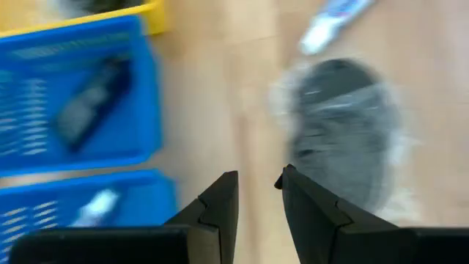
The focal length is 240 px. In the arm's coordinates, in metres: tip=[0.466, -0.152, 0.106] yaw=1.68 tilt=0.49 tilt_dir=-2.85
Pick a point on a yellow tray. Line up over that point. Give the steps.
Yellow tray: pixel (17, 21)
Going straight down, the gripper lands at: (259, 171)
Offset right in the picture ≈ -0.240 m
Offset up in the picture ≈ 0.150 m
Picture right, in the arm's axes = (cos(yaw), sin(yaw)) = (cos(1.68), sin(1.68)) = (-0.109, 0.994)
Picture up, in the arm's axes = (-sin(yaw), cos(yaw)) = (-0.994, -0.109)
Move = offset right * picture right + offset up * picture up = -0.240 * (-0.109, 0.994) + 0.150 * (-0.994, -0.109) = (-0.123, -0.255) m
Target = tip + move = (0.466, -0.152) + (-0.123, -0.255) = (0.343, -0.407) m
Length of the move = sqrt((-0.123)^2 + (-0.255)^2) = 0.283 m
Lined up before the move (within 0.02 m)? 0.283 >= 0.02, so no
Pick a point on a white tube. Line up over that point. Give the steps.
White tube: pixel (339, 12)
Going straight down, the gripper lands at: (259, 171)
Offset right in the picture ≈ 0.069 m
Offset up in the picture ≈ 0.131 m
Picture right, in the arm's axes = (cos(yaw), sin(yaw)) = (cos(1.68), sin(1.68)) = (-0.109, 0.994)
Picture up, in the arm's axes = (-sin(yaw), cos(yaw)) = (-0.994, -0.109)
Move = offset right * picture right + offset up * picture up = 0.069 * (-0.109, 0.994) + 0.131 * (-0.994, -0.109) = (-0.138, 0.054) m
Target = tip + move = (0.466, -0.152) + (-0.138, 0.054) = (0.328, -0.098) m
Length of the move = sqrt((-0.138)^2 + 0.054^2) = 0.148 m
Lined up before the move (within 0.02 m)? 0.148 >= 0.02, so no
